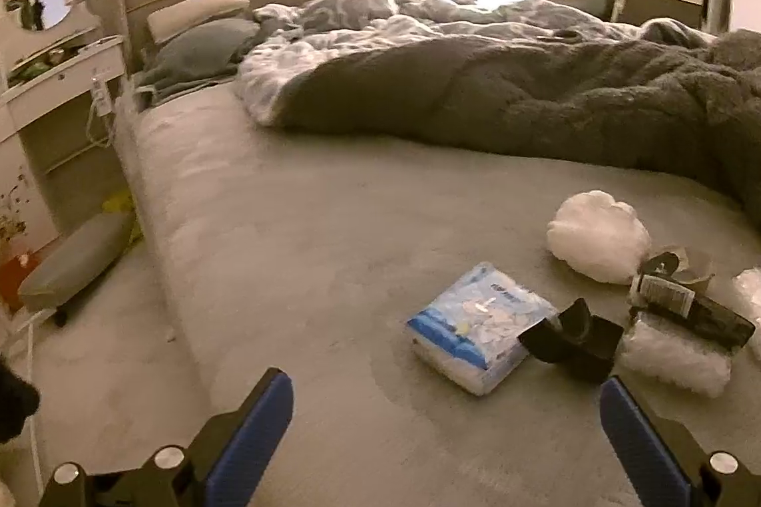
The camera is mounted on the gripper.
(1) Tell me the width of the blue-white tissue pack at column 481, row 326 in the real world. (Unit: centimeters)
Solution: 5.8 cm
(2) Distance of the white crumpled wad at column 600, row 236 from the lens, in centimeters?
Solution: 25.2 cm
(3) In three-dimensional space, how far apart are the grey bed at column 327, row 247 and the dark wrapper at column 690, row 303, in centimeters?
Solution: 25.0 cm
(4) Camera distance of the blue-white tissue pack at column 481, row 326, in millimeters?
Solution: 211 mm
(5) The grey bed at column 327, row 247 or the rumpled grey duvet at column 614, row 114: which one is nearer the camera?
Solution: The grey bed
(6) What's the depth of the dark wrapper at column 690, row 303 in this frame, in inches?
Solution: 7.0 in
